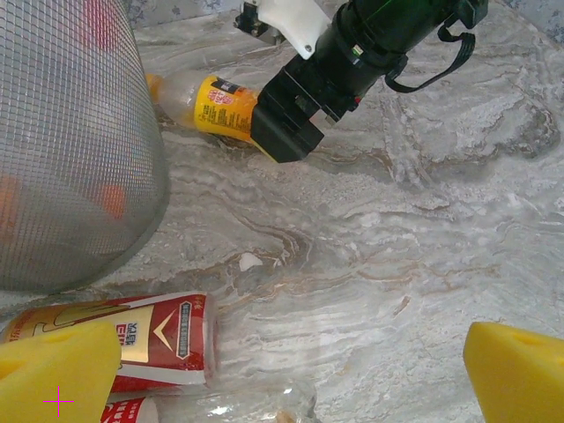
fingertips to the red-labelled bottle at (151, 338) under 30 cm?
Yes

